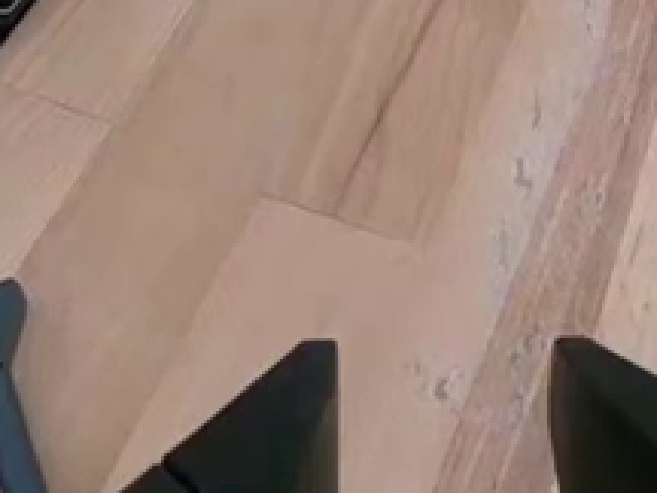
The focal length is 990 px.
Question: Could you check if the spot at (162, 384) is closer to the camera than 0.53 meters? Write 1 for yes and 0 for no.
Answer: 1

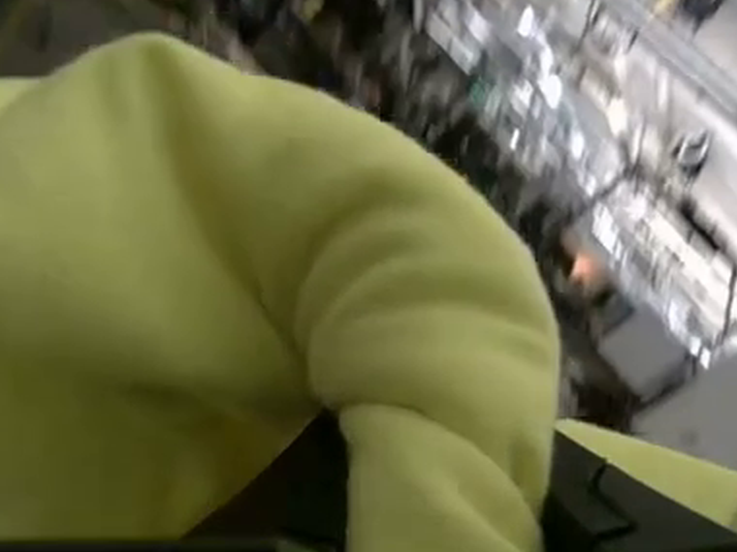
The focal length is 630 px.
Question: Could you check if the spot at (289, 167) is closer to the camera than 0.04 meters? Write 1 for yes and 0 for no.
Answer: 0

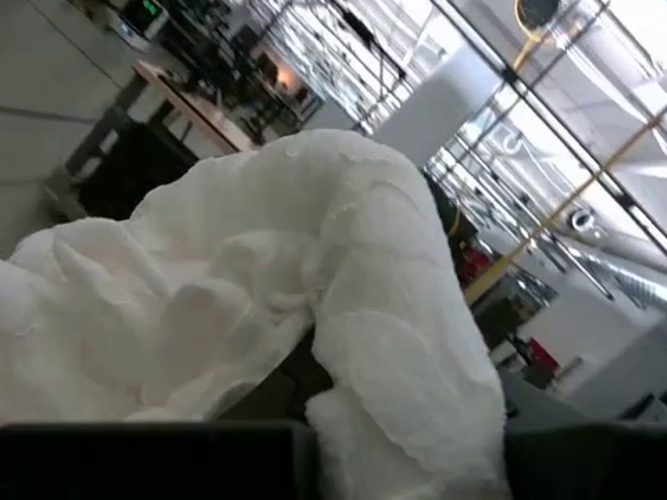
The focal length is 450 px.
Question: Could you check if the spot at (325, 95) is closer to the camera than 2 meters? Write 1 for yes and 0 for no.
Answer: 0

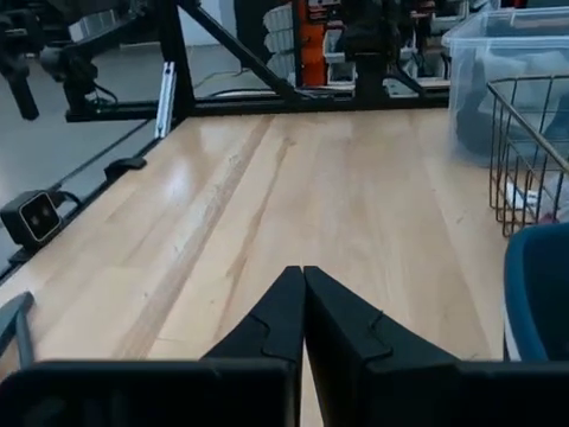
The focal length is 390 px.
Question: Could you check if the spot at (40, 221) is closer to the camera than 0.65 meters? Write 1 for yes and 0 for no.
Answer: 1

